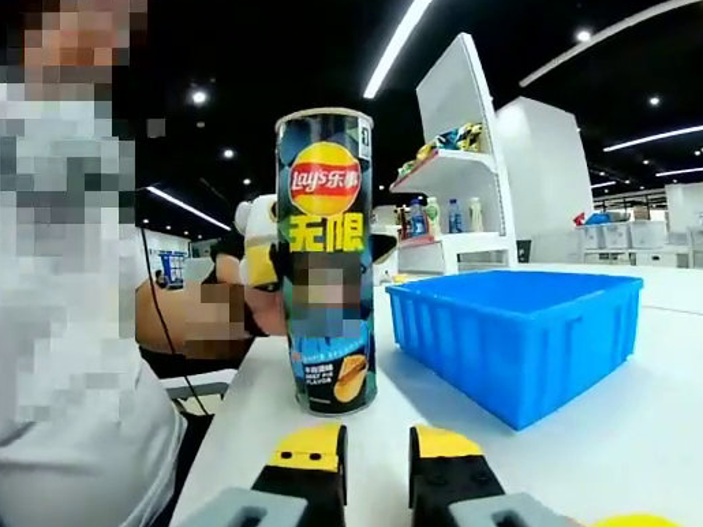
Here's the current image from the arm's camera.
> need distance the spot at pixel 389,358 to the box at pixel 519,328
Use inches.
About 7.8 inches, straight-line.
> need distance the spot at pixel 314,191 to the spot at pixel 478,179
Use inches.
About 51.3 inches, straight-line.
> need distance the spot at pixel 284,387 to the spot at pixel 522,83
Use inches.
About 138.9 inches, straight-line.
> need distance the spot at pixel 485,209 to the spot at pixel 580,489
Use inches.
About 52.4 inches, straight-line.
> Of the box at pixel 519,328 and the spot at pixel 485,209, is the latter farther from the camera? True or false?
true
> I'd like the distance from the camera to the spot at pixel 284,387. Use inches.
Approximately 10.0 inches.
